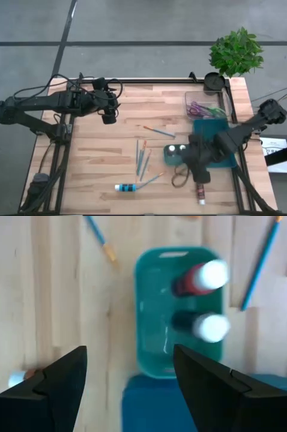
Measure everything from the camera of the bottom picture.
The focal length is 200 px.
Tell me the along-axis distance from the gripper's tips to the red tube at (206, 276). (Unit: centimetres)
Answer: 9.3 centimetres
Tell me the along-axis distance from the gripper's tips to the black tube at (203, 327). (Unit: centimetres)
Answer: 7.9 centimetres
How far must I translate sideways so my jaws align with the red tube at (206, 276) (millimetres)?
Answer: 76 millimetres to the right
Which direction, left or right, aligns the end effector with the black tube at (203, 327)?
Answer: right
